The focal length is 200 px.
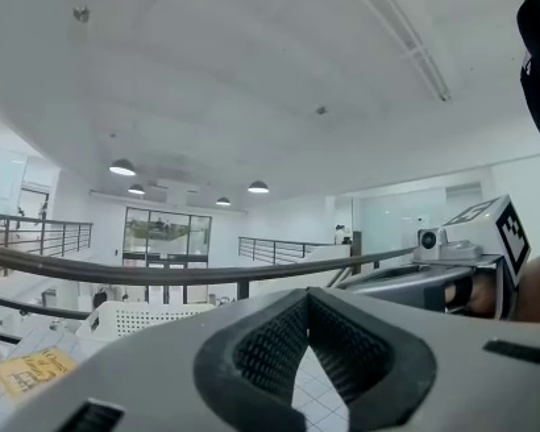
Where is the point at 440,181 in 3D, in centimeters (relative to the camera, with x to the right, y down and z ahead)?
(388.6, -69.7, 351.9)

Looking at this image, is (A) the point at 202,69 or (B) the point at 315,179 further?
(B) the point at 315,179

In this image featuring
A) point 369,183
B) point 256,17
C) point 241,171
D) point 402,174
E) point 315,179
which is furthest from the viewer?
point 241,171

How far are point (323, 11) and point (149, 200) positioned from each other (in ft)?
24.867

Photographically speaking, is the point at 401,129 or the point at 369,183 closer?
the point at 401,129

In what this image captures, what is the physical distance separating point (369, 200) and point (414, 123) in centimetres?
285.1

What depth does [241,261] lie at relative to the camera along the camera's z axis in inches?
298.61

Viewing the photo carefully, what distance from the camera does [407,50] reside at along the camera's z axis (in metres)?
1.515

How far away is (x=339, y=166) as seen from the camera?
415.5 centimetres

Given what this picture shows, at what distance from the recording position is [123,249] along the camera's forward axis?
654.3 centimetres

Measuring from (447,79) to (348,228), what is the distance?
452.5cm

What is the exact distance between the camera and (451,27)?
1052 millimetres

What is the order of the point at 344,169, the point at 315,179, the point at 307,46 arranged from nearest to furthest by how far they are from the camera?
the point at 307,46, the point at 344,169, the point at 315,179

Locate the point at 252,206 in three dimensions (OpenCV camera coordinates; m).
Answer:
(-0.646, -0.348, 7.217)

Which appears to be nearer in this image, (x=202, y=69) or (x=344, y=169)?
(x=202, y=69)

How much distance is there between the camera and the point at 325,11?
1.470 meters

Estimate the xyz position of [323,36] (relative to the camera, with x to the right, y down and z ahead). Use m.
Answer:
(0.605, -2.250, 1.830)

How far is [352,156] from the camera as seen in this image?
3.858 m

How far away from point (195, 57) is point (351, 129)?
3.308 meters

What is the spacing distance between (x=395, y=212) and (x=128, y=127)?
7180 millimetres

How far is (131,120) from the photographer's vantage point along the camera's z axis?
12.953 feet

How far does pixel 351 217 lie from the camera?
18.347 ft

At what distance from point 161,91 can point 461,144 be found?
5.335m
